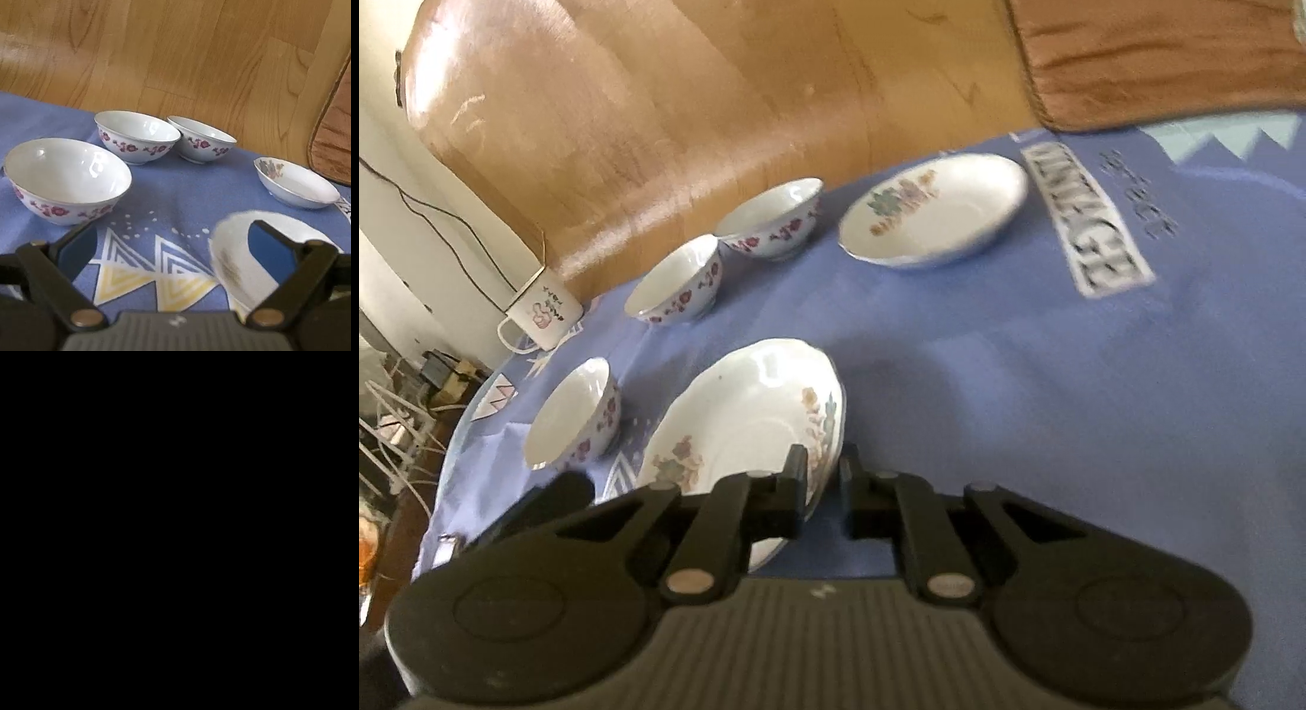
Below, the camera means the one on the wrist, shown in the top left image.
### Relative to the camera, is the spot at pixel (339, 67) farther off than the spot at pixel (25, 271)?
Yes.

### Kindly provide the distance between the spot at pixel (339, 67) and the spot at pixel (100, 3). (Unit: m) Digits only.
0.436

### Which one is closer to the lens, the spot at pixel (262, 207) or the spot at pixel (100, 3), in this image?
spot at pixel (262, 207)

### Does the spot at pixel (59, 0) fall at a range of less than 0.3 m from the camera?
No.

